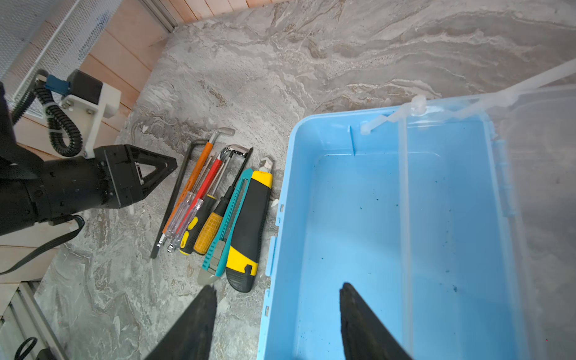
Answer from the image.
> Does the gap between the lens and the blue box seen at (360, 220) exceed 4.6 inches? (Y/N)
Y.
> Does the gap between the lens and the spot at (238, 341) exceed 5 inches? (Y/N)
Y.
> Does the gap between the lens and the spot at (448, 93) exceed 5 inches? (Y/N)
Y.
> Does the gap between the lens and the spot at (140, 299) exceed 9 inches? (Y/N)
Y.
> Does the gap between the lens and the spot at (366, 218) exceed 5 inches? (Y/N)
Y.
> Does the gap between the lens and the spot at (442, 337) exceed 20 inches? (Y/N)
N.
